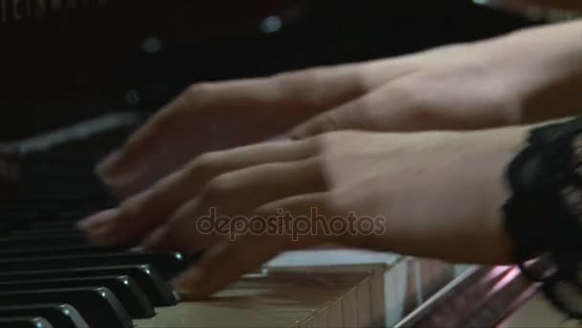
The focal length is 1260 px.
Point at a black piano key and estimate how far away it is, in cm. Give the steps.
Pixel: (45, 233)
Edge pixels: (10, 232), (82, 233)
Size in pixels = √((82 − 10)² + (233 − 232)²) = 72 px
Actual size ≈ 3.5 cm
Depth = focal length × actual size / size in pixels = 1260 × 3.5 / 72 = 61.2 cm
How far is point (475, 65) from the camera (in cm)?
64.6
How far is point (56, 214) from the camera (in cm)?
64.5
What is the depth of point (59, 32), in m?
0.690
